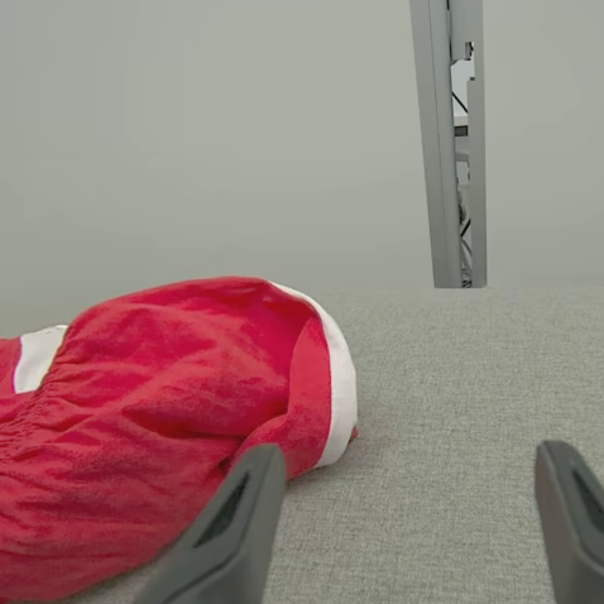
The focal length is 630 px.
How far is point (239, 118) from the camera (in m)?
0.672
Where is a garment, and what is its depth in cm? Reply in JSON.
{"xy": [137, 431], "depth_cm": 21.1}
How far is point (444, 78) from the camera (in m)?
0.621
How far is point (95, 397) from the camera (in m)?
0.230
